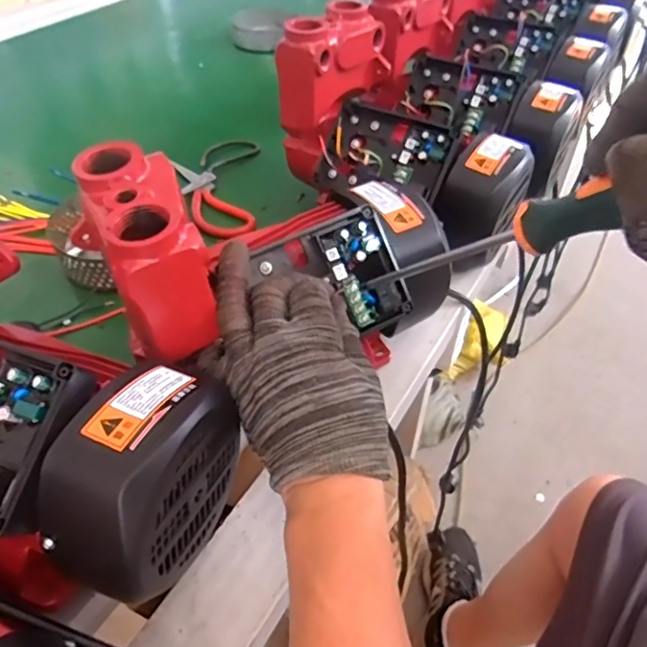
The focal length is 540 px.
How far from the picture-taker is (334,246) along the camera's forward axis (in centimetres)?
38.8

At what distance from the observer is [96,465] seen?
262 millimetres

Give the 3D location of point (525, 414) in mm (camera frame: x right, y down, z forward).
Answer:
(486, 218, 1305)

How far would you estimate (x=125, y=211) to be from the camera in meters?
0.295

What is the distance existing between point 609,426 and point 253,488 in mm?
1124

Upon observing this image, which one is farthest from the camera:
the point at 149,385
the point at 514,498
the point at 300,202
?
the point at 514,498

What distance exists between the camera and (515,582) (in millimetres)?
736

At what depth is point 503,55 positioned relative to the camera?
695 mm

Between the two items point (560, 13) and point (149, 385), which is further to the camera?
point (560, 13)

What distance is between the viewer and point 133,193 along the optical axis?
1.049 ft

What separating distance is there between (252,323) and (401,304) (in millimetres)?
122

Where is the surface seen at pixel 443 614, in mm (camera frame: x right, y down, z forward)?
(203, 494, 919)

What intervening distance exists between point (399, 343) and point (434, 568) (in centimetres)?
68.7

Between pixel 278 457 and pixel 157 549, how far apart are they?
81 millimetres

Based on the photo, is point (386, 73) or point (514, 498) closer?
point (386, 73)

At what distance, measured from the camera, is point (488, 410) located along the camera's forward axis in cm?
130.9

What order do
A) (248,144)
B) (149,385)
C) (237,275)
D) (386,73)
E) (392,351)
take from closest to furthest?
1. (149,385)
2. (237,275)
3. (392,351)
4. (386,73)
5. (248,144)

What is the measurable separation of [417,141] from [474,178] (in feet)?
0.208

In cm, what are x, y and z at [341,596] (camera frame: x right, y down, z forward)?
(0.9, 13.4, 26.5)

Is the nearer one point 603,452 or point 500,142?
point 500,142

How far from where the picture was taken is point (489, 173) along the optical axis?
0.483 meters

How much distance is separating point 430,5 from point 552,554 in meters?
0.678

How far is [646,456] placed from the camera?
1.222 meters
